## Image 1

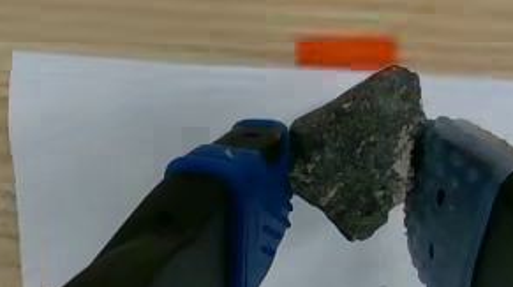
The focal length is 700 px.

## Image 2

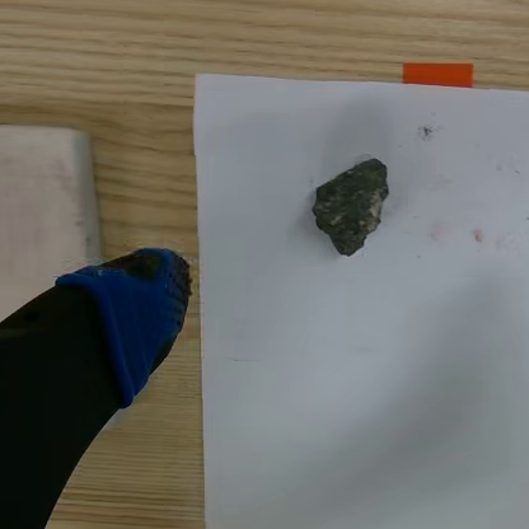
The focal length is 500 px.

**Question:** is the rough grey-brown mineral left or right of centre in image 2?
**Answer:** right

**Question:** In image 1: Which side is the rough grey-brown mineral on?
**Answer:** right

